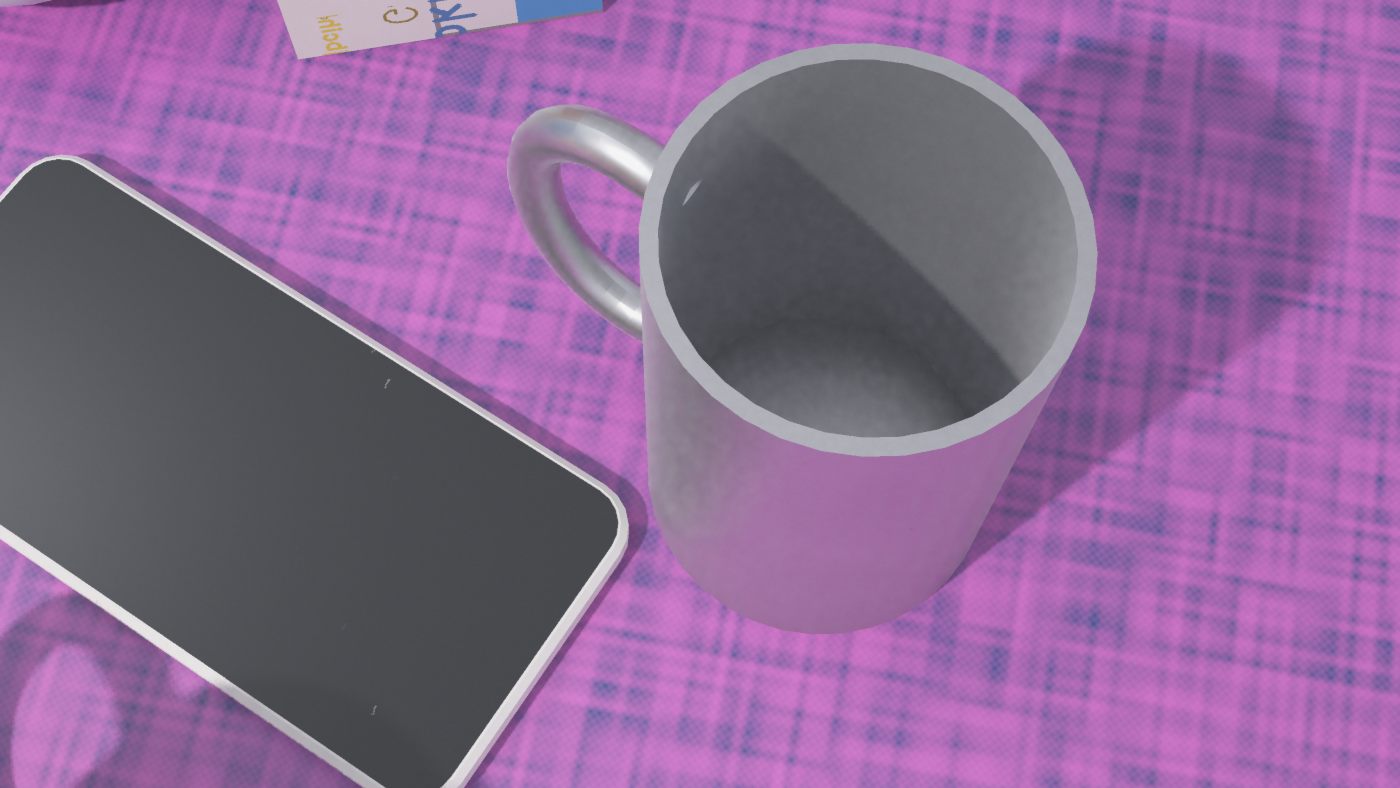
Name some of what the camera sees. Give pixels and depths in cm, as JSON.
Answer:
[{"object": "mug", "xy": [829, 313], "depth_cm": 39.0}]

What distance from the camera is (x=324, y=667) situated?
1.179 ft

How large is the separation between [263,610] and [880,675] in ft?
0.406

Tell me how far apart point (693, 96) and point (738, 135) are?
0.114m

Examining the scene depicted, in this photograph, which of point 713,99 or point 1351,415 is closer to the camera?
point 713,99

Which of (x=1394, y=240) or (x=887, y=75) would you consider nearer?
(x=887, y=75)

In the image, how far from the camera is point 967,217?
0.329 m

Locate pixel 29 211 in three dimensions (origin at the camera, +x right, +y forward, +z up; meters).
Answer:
(-0.144, 0.395, 0.039)

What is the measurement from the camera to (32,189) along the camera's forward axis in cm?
39.7

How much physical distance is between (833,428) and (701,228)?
0.074 metres

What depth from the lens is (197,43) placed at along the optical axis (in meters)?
0.420

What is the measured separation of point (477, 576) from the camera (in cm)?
36.7

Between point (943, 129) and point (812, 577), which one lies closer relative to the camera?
point (943, 129)

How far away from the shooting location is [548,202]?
1.125 ft

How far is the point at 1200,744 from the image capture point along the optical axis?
0.364 meters

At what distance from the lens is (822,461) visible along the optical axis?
27.6cm

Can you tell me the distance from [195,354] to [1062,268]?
18.6 cm

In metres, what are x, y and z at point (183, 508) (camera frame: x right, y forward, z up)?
(-0.104, 0.371, -0.023)
